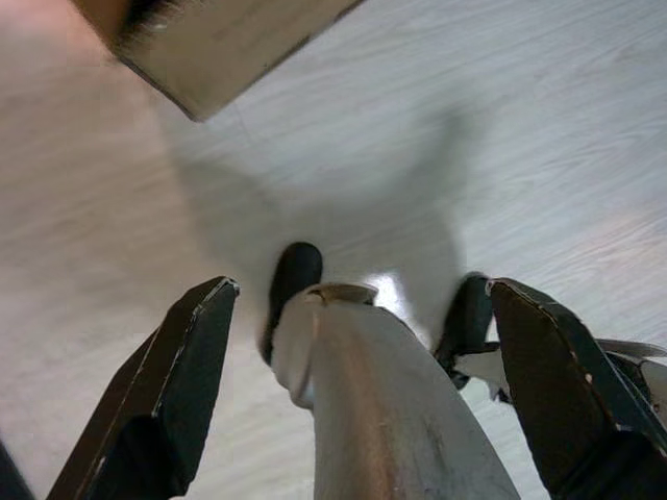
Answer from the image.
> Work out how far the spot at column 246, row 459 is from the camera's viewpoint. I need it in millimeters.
About 598 mm from the camera.
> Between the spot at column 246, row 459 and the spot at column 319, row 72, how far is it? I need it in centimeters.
My estimate is 54.5 cm.
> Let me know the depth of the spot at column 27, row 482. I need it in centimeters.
Estimated at 54.0 cm.
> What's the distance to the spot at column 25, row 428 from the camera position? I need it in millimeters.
535 mm, roughly.
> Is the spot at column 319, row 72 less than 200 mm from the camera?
No.
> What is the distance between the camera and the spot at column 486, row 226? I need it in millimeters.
Somewhere near 635 mm.
